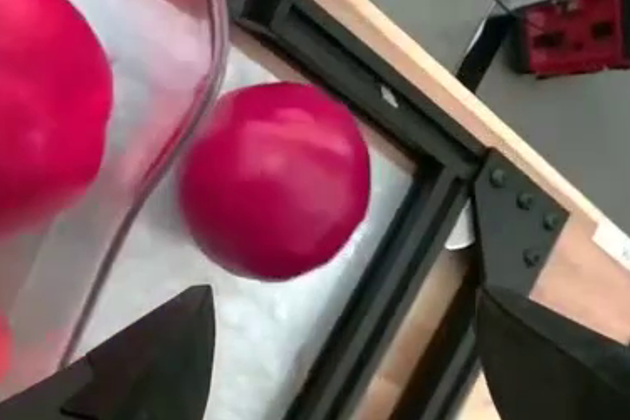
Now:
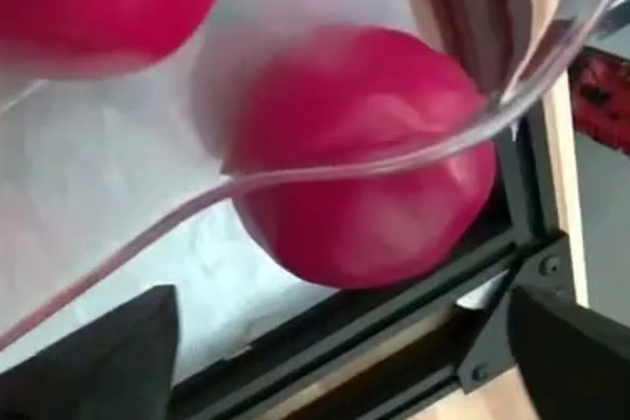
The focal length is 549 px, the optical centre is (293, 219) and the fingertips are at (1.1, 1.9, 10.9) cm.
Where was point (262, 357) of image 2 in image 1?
[318, 377]
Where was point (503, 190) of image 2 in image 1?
[420, 147]
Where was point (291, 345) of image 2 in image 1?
[335, 354]
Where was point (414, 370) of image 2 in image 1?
[458, 322]
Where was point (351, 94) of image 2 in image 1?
[234, 137]
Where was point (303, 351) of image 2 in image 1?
[346, 354]
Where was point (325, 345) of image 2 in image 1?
[360, 338]
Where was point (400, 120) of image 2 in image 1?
[272, 135]
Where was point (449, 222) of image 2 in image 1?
[350, 177]
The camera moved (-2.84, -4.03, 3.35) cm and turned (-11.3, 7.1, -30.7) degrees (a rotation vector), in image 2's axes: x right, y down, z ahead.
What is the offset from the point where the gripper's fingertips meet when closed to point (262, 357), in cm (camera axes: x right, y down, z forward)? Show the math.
Match in image 1: (318, 377)
Lens distortion: small
With the camera's turn undone = (318, 377) rotated by (11.3, -7.1, 30.7) degrees = (199, 244)
Shift in y = 244 - 357 = -113 px
Pixels from centre = 244 - 219 = 25 px
Depth = (focal length · move down - pixels from centre · move ahead) / shift = (549 · (-4.03) - 25 · 3.35) / (-113) = (-2212.47 - 83.75) / (-113) = -2296.22 / (-113) = 20.3 cm
Right of the camera = (x - centre x) · depth / focal length = (262 - 293) · 20.3 / 549 = -1.1 cm
Down from the camera = (y - centre y) · depth / focal length = (357 - 219) · 20.3 / 549 = 5.1 cm
Offset = (right, down, depth) - fingertips = (-1.1, 5.1, 20.3) - (1.1, 1.9, 10.9) = (-2.2, 3.2, 9.4) cm
If I closed now, would that point be between the fingertips? no
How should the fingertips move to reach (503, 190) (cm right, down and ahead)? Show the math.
Match in image 1: (420, 147)
Lens distortion: small
With the camera's turn undone = (420, 147) rotated by (11.3, -7.1, 30.7) degrees = (403, 100)
Shift in x = 403 - 503 = -100 px
Pixels from centre = 403 - 293 = 110 px
Depth = (focal length · move right - pixels from centre · move ahead) / shift = (549 · (-2.84) - 110 · 3.35) / (-100) = (-1559.16 - 368.5) / (-100) = -1927.66 / (-100) = 19.3 cm
Right of the camera = (x - centre x) · depth / focal length = (503 - 293) · 19.3 / 549 = 7.4 cm
Down from the camera = (y - centre y) · depth / focal length = (190 - 219) · 19.3 / 549 = -1.0 cm
Offset = (right, down, depth) - fingertips = (7.4, -1.0, 19.3) - (1.1, 1.9, 10.9) = (6.3, -2.9, 8.4) cm
If I closed now, would that point be between the fingertips? no
